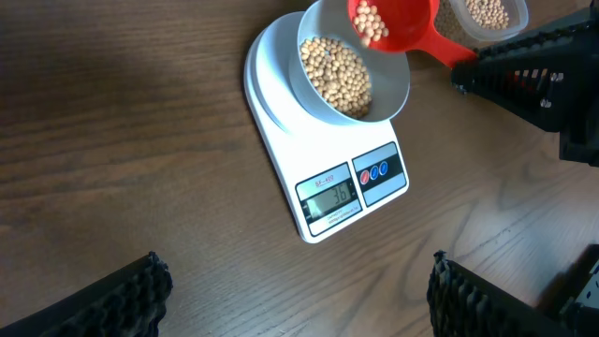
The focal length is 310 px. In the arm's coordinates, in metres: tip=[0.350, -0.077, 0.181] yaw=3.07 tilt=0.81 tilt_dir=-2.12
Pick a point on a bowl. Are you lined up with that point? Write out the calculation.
Bowl: at (325, 22)
Going straight down, the gripper lands at: (203, 255)
Offset right in the image ~ 0.086 m
Offset up in the image ~ 0.220 m
Image right, in the arm's axes = (cos(yaw), sin(yaw)) = (cos(3.07), sin(3.07)) = (-0.997, 0.072)
Image up, in the arm's axes = (-sin(yaw), cos(yaw)) = (-0.072, -0.997)
Move = offset right * image right + offset up * image up = 0.086 * (-0.997, 0.072) + 0.220 * (-0.072, -0.997) = (-0.102, -0.213) m
Goal = tip + move = (0.350, -0.077) + (-0.102, -0.213) = (0.248, -0.290) m
Length of the move = sqrt((-0.102)**2 + (-0.213)**2) = 0.236 m
Lined up (within 0.02 m)? 0.236 >= 0.02, so no
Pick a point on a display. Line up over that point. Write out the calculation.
Display: at (335, 196)
Going straight down, the gripper lands at: (203, 255)
Offset right in the image ~ 0.122 m
Offset up in the image ~ 0.058 m
Image right, in the arm's axes = (cos(yaw), sin(yaw)) = (cos(3.07), sin(3.07)) = (-0.997, 0.072)
Image up, in the arm's axes = (-sin(yaw), cos(yaw)) = (-0.072, -0.997)
Move = offset right * image right + offset up * image up = 0.122 * (-0.997, 0.072) + 0.058 * (-0.072, -0.997) = (-0.126, -0.049) m
Goal = tip + move = (0.350, -0.077) + (-0.126, -0.049) = (0.224, -0.126) m
Length of the move = sqrt((-0.126)**2 + (-0.049)**2) = 0.135 m
Lined up to begin with (within 0.02 m)? 0.135 >= 0.02, so no
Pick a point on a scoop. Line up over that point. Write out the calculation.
Scoop: at (408, 15)
Going straight down, the gripper lands at: (203, 255)
Offset right in the image ~ 0.110 m
Offset up in the image ~ 0.175 m
Image right, in the arm's axes = (cos(yaw), sin(yaw)) = (cos(3.07), sin(3.07)) = (-0.997, 0.072)
Image up, in the arm's axes = (-sin(yaw), cos(yaw)) = (-0.072, -0.997)
Move = offset right * image right + offset up * image up = 0.110 * (-0.997, 0.072) + 0.175 * (-0.072, -0.997) = (-0.122, -0.167) m
Goal = tip + move = (0.350, -0.077) + (-0.122, -0.167) = (0.228, -0.244) m
Length of the move = sqrt((-0.122)**2 + (-0.167)**2) = 0.207 m
Lined up to begin with (within 0.02 m)? 0.207 >= 0.02, so no
